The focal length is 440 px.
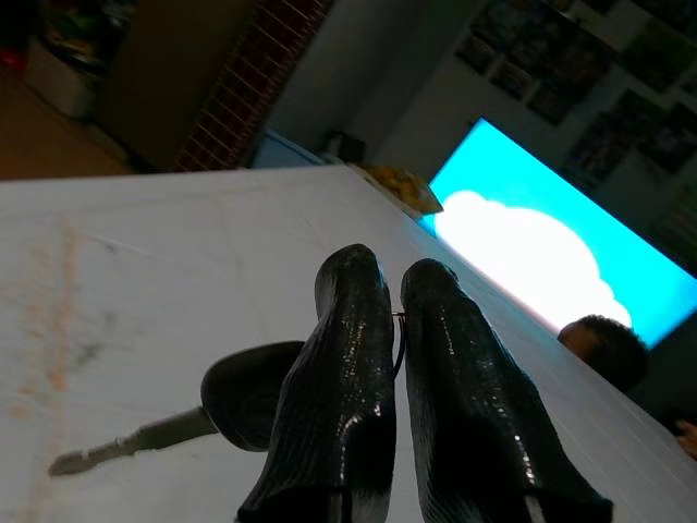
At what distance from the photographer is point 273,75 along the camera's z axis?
1127 mm

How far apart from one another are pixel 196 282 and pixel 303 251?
0.560 feet

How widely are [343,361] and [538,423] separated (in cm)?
2.9

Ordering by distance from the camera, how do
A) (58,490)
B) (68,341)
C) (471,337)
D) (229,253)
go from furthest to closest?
(229,253), (68,341), (58,490), (471,337)

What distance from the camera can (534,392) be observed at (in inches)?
2.60

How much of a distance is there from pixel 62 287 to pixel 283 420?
23.4 cm

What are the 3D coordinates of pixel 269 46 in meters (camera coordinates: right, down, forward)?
(-0.200, -0.530, 1.113)

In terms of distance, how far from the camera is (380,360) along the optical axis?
67mm

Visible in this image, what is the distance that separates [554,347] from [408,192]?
561 millimetres

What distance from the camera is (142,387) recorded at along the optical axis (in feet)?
0.712

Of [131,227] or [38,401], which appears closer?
[38,401]

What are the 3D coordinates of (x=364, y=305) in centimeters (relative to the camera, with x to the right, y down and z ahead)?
(0.3, 0.8, 7.6)

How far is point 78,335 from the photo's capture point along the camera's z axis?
0.223 m

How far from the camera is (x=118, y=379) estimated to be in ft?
0.700

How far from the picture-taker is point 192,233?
1.221 ft

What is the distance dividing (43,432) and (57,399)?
1.7 cm

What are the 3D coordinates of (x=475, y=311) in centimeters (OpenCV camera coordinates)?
(2.2, 1.0, 7.8)

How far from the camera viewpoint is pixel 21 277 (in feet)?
0.757

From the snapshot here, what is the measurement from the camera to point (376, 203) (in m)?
0.860

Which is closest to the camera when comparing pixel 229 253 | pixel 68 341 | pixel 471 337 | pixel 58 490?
pixel 471 337

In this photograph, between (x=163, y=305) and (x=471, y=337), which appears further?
(x=163, y=305)

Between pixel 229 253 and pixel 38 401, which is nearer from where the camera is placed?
pixel 38 401

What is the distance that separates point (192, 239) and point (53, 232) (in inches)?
4.22
